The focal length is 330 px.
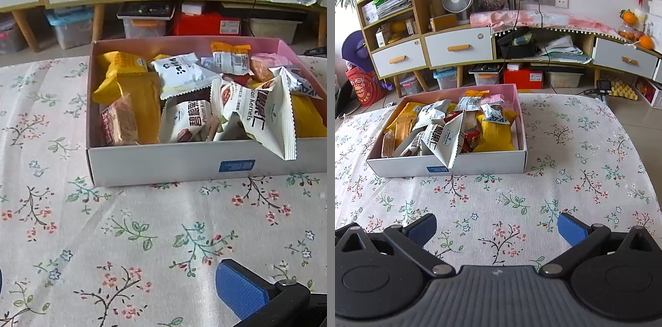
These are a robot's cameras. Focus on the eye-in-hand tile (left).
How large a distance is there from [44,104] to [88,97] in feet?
0.329

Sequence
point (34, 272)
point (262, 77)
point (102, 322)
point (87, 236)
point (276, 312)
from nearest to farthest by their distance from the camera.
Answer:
point (276, 312) < point (102, 322) < point (34, 272) < point (87, 236) < point (262, 77)

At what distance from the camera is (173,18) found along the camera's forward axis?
109.6cm

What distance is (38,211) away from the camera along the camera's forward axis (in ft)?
0.880

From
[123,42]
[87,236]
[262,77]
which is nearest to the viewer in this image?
[87,236]

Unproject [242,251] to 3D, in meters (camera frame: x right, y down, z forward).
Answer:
(0.063, 0.066, 0.244)

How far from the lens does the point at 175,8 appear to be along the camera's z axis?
1051 millimetres

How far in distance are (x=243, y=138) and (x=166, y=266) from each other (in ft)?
0.395

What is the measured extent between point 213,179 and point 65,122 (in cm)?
17.2

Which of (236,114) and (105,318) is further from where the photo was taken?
(236,114)

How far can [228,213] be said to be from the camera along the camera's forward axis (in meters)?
0.268

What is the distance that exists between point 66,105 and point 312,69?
35.2cm

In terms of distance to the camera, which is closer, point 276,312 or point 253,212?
point 276,312

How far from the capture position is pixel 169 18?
1.005 m

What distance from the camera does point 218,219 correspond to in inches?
10.38

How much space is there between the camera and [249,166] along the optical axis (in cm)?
28.2

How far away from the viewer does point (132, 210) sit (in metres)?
0.273

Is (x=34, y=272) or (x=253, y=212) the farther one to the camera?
(x=253, y=212)

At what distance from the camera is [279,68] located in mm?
319

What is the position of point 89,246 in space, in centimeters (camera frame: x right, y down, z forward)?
(-5.7, 6.5, 24.7)

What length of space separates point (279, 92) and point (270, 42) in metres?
0.185

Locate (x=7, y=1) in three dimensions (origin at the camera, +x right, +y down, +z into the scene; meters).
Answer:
(-0.488, -0.549, 0.909)

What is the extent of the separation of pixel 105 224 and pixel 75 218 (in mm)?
27
